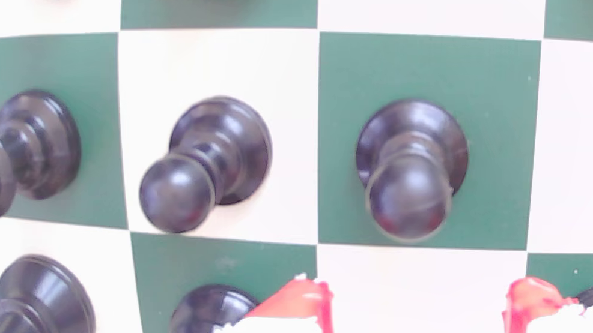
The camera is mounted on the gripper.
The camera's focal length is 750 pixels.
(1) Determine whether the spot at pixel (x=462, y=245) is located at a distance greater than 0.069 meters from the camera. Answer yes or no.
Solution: yes
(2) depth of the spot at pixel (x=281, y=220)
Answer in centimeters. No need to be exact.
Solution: It's roughly 13 centimeters from the lens.
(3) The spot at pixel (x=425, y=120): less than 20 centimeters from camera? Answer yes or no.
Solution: yes
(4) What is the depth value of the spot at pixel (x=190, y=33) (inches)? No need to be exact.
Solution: It's 5 inches away.
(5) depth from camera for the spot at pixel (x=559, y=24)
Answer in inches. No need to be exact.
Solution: Roughly 5 inches from the viewpoint.
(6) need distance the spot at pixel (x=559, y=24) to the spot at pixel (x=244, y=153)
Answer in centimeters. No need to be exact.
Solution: About 6 centimeters.
